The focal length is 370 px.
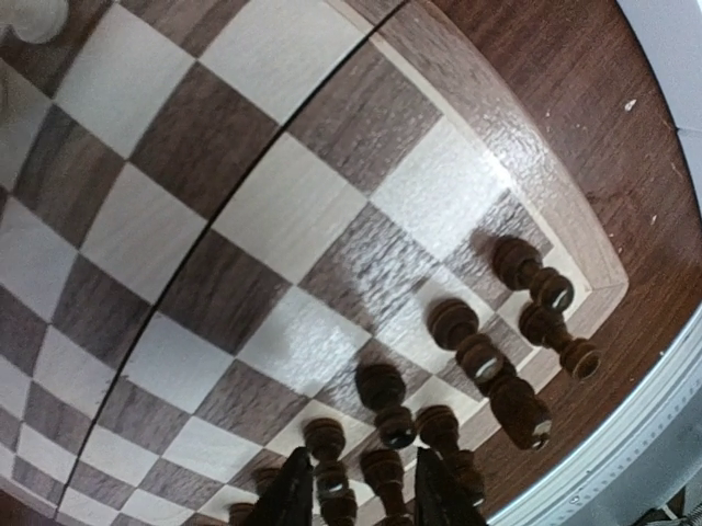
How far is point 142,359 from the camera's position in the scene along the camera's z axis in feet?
0.328

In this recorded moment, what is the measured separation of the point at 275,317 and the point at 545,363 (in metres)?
0.109

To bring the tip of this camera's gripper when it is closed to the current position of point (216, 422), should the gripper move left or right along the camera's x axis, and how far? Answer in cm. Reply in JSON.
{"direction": "left", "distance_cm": 5.1}

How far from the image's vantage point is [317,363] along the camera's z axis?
113 mm

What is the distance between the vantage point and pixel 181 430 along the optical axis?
0.114 m

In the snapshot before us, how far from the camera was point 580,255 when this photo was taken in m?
0.119

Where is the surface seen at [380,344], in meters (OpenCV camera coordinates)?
(0.006, 0.022, 0.115)

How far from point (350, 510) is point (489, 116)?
0.156 meters

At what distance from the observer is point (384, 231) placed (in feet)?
0.328

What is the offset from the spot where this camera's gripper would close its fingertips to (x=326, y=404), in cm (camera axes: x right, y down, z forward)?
(-1.3, -0.8, 2.8)

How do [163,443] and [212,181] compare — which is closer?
[212,181]

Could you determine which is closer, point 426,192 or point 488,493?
point 426,192

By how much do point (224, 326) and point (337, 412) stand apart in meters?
0.051

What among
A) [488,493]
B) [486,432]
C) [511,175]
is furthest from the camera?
[488,493]

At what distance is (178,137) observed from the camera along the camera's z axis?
0.079 meters

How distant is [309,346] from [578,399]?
0.601 feet

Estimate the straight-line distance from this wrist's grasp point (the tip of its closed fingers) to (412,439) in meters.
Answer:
0.026

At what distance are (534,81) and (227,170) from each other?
11.2cm

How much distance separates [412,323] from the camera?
114 mm

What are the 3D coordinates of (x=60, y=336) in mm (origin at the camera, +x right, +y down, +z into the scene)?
(-97, 20, 91)

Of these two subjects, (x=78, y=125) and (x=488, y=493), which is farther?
(x=488, y=493)

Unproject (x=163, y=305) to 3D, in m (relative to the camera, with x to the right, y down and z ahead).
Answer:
(-0.056, 0.009, 0.095)

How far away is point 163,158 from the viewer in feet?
0.263

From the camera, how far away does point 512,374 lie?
0.389 ft

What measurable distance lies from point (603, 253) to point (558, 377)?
9.0 centimetres

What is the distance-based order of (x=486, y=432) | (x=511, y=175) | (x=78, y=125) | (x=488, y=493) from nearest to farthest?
(x=78, y=125) → (x=511, y=175) → (x=486, y=432) → (x=488, y=493)

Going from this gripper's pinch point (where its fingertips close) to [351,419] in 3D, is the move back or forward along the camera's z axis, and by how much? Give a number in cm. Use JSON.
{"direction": "forward", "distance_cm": 3.3}
